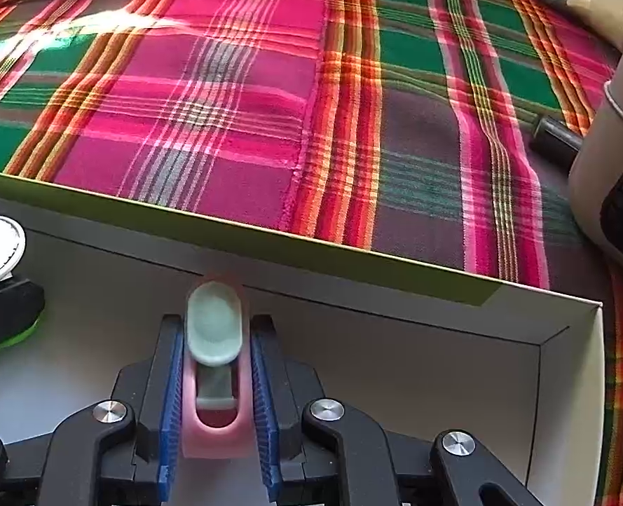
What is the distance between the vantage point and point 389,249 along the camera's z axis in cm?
15.4

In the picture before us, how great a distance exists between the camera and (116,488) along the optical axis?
0.206ft

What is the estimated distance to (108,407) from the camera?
0.076m

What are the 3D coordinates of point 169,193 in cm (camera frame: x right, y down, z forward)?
(-5.3, -2.3, 15.6)

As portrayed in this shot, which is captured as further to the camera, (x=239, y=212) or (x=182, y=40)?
(x=182, y=40)

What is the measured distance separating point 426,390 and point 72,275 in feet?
0.409

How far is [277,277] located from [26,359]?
8.8 cm

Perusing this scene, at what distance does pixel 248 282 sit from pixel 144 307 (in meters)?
0.035

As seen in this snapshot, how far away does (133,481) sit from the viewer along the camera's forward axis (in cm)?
6.3

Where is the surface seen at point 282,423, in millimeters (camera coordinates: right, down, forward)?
(-4, 33, 78)

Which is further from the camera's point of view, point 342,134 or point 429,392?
point 342,134

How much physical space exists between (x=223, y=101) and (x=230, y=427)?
0.462 ft

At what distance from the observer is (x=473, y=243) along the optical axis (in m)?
0.160

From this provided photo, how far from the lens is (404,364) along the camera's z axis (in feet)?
0.434

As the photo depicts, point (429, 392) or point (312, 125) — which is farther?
point (312, 125)

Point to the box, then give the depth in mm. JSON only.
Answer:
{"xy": [356, 258], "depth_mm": 113}

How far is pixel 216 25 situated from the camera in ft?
0.703

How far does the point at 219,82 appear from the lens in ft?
0.618
